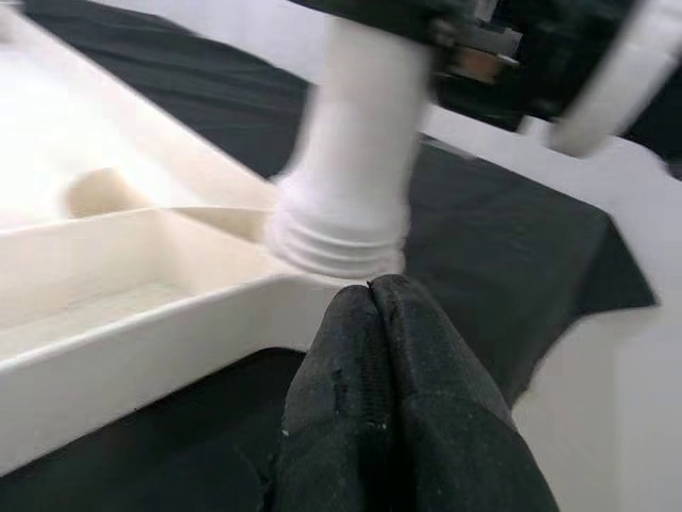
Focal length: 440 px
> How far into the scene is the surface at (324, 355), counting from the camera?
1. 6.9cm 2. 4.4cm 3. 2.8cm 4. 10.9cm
1.
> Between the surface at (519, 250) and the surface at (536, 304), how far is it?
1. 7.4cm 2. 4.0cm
1.
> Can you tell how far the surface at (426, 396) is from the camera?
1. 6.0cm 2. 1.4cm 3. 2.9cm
1.
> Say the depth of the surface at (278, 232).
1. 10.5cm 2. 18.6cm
2.
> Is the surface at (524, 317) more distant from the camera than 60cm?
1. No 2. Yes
1.
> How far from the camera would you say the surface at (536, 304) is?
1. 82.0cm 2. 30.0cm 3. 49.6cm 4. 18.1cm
2.
